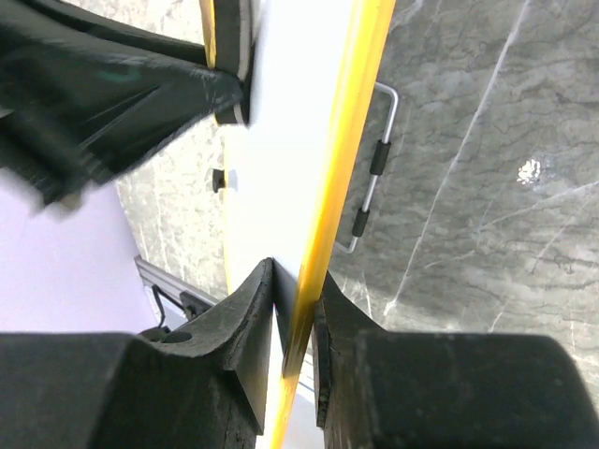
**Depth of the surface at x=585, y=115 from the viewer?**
The estimated depth of the surface at x=585, y=115 from the camera is 19.0 centimetres.

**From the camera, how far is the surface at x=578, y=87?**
The depth at the surface at x=578, y=87 is 18.7 centimetres.

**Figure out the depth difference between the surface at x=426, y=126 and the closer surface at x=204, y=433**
The offset in depth of the surface at x=426, y=126 relative to the surface at x=204, y=433 is 18.9 centimetres.

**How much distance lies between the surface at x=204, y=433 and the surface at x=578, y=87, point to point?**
distance from the surface at x=204, y=433 to the surface at x=578, y=87 is roughly 22.7 centimetres

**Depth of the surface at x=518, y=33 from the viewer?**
From the lens, the surface at x=518, y=33 is about 19.5 centimetres away.

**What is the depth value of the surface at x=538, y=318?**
Looking through the camera, the surface at x=538, y=318 is about 25.0 centimetres away.

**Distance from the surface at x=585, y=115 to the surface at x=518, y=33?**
The direct distance between the surface at x=518, y=33 and the surface at x=585, y=115 works out to 5.6 centimetres.

